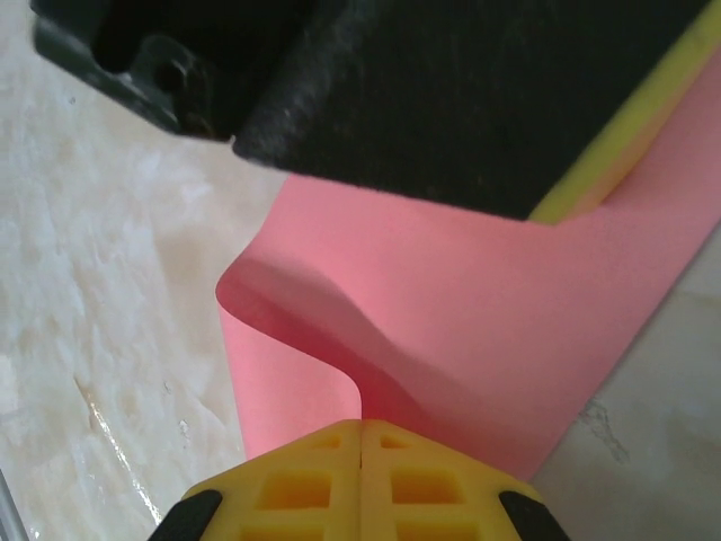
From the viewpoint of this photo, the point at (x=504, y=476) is 67 mm away.
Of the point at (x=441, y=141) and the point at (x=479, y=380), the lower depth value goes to the point at (x=441, y=141).
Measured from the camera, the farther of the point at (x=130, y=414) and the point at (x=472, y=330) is the point at (x=130, y=414).
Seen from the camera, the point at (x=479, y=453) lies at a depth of 96 mm.
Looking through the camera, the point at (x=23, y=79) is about 221 mm away.
